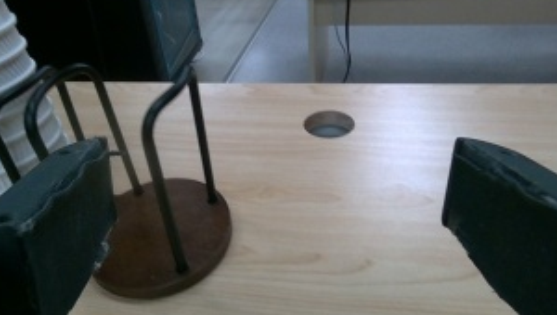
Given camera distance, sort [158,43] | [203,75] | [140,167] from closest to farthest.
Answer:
[140,167]
[158,43]
[203,75]

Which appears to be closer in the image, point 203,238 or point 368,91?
point 203,238

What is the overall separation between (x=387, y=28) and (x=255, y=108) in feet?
6.859

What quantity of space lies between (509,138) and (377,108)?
0.388 feet

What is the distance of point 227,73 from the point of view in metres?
1.979

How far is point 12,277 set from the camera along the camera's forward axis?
6.1 cm

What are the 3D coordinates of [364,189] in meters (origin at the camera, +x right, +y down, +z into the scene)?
(0.067, 0.025, 0.328)

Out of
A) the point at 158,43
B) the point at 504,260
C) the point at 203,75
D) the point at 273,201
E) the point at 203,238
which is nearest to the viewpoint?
the point at 504,260

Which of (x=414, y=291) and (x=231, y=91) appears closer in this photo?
(x=414, y=291)

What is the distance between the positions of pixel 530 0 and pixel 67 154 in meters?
1.611

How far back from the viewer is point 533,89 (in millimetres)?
431

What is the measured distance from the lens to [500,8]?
4.498ft

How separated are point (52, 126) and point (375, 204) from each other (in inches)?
9.49

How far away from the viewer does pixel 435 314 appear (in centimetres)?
24.3

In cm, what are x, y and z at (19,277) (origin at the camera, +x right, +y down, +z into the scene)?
(-4.1, 1.9, 6.1)

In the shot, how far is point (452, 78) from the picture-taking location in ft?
5.931

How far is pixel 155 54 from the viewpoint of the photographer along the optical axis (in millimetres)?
1536

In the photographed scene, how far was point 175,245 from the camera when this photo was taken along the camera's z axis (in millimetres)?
247

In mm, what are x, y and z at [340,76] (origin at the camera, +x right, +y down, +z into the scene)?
(280, -370, 1854)

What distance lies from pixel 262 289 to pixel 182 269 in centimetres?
5.3

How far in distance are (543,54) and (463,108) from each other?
6.170 ft

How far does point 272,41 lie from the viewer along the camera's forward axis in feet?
7.439

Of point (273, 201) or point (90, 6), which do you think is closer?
point (273, 201)
